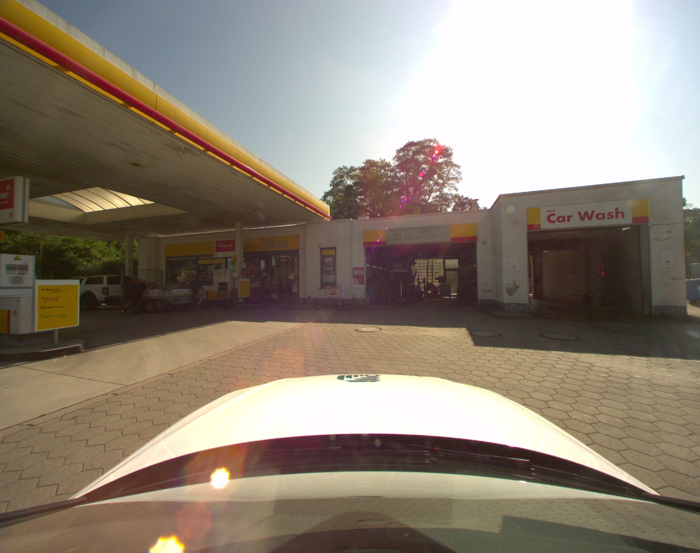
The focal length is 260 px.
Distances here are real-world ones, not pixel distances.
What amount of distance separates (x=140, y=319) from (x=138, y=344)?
17.5ft

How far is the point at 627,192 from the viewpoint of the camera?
8.90 metres

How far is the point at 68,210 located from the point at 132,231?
9.23 feet

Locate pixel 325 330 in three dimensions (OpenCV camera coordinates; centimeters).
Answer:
(-85, 157, 754)

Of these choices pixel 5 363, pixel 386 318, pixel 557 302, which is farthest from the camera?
pixel 557 302

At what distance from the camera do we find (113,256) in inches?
988

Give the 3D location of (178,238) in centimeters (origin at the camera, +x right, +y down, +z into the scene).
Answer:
(-1193, -244, 1774)

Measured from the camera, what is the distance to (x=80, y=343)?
563 cm

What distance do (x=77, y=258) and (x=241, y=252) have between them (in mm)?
18658

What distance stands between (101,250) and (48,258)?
11.1 ft

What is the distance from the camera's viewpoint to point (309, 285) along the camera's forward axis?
1435 centimetres

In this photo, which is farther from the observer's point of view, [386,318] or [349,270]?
[349,270]

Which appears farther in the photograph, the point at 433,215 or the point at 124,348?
the point at 433,215

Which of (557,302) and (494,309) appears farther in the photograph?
(557,302)

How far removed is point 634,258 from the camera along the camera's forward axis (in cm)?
1003

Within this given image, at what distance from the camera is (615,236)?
11.1m

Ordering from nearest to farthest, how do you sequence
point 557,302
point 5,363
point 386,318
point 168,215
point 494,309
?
1. point 5,363
2. point 386,318
3. point 494,309
4. point 168,215
5. point 557,302

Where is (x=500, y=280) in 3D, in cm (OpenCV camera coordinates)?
(581, 23, 1049)

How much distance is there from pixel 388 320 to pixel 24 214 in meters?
9.51

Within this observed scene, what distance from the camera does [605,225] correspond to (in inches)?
364

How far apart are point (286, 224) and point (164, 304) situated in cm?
710

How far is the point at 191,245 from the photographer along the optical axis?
17.2 metres

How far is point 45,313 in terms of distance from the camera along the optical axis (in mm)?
5249
